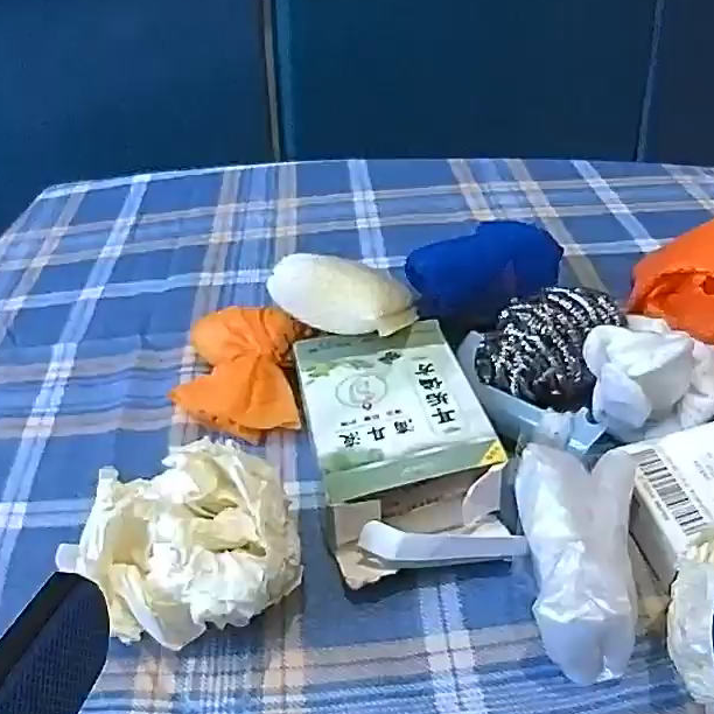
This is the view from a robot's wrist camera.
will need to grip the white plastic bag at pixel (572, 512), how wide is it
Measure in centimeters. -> The white plastic bag at pixel (572, 512): about 2.6 cm.
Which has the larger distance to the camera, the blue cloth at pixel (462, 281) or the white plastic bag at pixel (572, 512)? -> The blue cloth is farther.
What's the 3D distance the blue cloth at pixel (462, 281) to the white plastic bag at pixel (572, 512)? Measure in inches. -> My estimate is 5.0 in.
